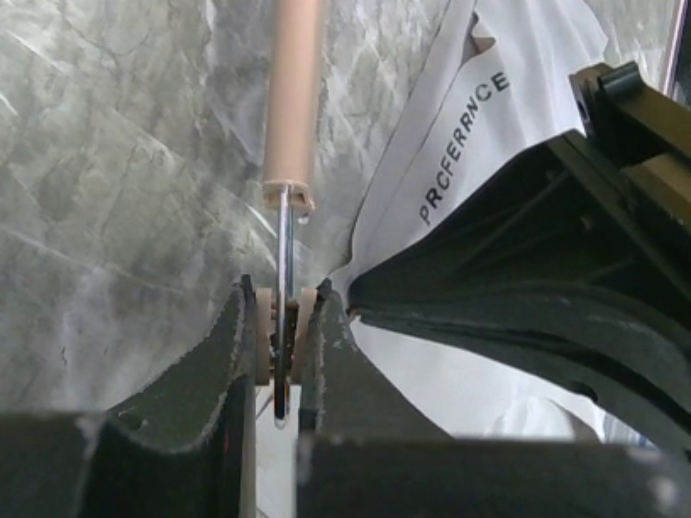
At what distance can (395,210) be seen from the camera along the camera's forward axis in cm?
24.0

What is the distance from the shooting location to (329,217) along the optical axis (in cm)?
21.6

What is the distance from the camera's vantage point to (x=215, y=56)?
179 millimetres

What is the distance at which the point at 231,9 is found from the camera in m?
0.182

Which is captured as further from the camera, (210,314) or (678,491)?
(210,314)

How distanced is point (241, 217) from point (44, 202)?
0.057 meters

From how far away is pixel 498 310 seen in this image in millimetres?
175

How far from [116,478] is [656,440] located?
152mm

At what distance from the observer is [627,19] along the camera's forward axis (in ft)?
1.327

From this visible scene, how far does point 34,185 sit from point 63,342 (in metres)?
0.037

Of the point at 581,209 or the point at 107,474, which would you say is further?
the point at 581,209

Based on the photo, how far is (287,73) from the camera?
5.65 inches

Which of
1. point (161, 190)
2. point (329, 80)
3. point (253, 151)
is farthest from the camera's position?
point (329, 80)

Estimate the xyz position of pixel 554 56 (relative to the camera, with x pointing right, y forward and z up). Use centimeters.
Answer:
(10.4, 32.9, 10.1)

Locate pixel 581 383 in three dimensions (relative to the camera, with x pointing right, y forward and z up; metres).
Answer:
(0.060, 0.172, -0.031)

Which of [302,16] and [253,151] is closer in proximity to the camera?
[302,16]

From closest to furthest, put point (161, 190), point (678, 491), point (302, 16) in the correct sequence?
point (678, 491)
point (302, 16)
point (161, 190)

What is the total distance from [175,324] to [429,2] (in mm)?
159

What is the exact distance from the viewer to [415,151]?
0.812 feet

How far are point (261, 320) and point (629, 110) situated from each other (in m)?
0.109

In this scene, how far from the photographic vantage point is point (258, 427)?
8.3cm

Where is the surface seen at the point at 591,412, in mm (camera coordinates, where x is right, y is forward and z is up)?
(134, 370, -83)

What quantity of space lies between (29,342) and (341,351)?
0.081 metres
